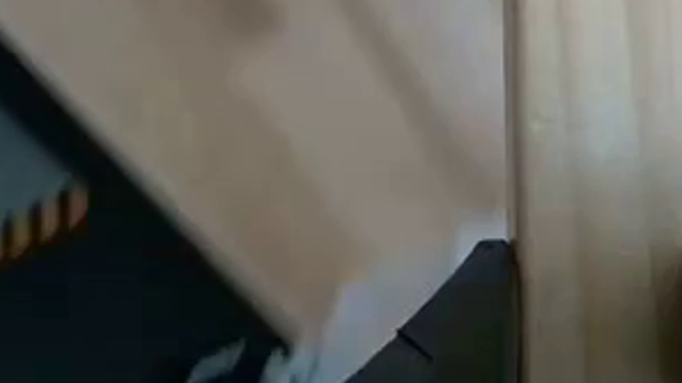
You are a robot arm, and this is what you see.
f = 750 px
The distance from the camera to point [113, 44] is 254 mm.
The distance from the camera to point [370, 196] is 279 mm.
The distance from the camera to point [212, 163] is 277 mm.
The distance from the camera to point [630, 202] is 92 mm.
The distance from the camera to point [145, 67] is 257 mm.
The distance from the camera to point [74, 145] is 278 mm.
